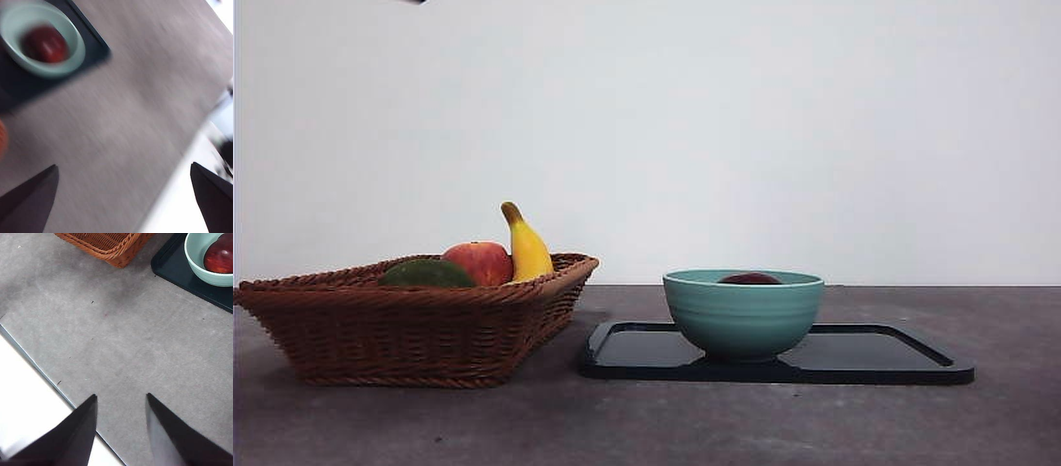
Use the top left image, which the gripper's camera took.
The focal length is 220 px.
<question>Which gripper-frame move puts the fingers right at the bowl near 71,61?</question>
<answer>Left 9.0 cm / up 3.0 cm / forward 26.5 cm.</answer>
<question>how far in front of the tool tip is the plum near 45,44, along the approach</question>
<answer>25.4 cm.</answer>
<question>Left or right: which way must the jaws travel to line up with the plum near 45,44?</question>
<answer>Left.</answer>
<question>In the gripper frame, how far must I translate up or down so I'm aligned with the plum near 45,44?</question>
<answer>Up 5.5 cm.</answer>
